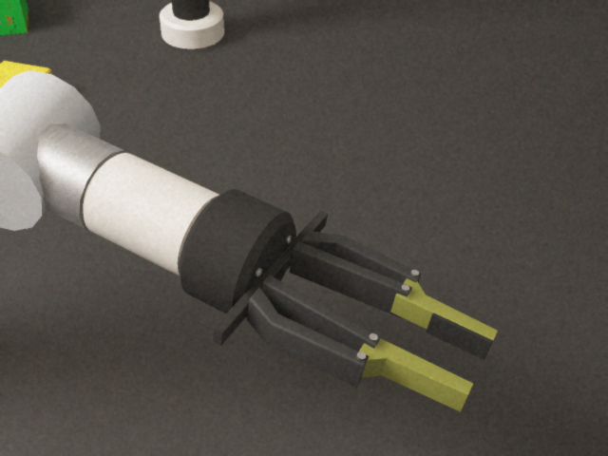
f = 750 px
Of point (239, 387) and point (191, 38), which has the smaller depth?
Point (239, 387)
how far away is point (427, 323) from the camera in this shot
Approx. 0.420 m
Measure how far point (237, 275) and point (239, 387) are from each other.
Approx. 0.239 m
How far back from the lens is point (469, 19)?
Approx. 1.078 m
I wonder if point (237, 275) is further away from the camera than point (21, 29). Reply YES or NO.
NO
